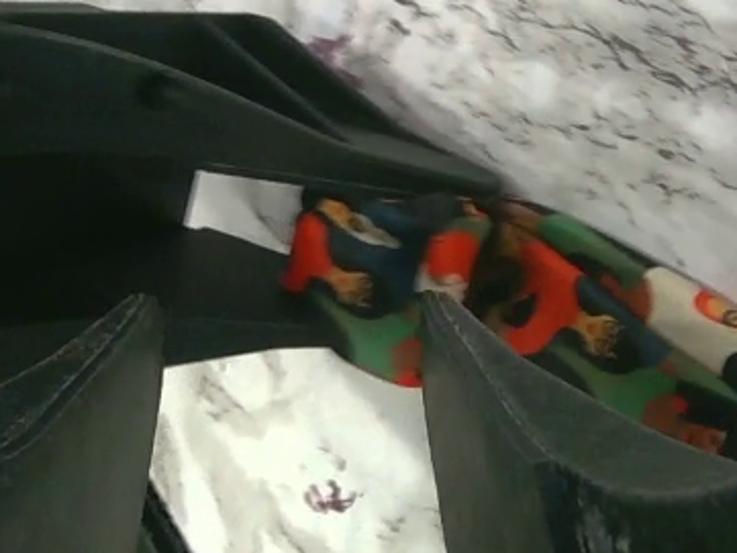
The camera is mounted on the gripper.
- What's nearer the camera in this picture, the surface at (358, 286) or the surface at (297, 366)?
Options: the surface at (358, 286) | the surface at (297, 366)
- the surface at (358, 286)
- Quick one: the surface at (413, 333) or the surface at (205, 217), which is farther out from the camera?
Options: the surface at (413, 333) | the surface at (205, 217)
- the surface at (205, 217)
- Could you estimate how far the surface at (368, 111) is from the camera?
Options: 190 mm | 300 mm
- 190 mm
- please estimate depth for the surface at (284, 305)
Options: 110 mm | 192 mm | 335 mm
- 192 mm
- The surface at (64, 474): more than 60 mm from the lens or not?
Options: No | Yes
- Yes
- how far is it the surface at (358, 286) to the surface at (284, 305)
Options: 37 mm | 23 mm
- 23 mm
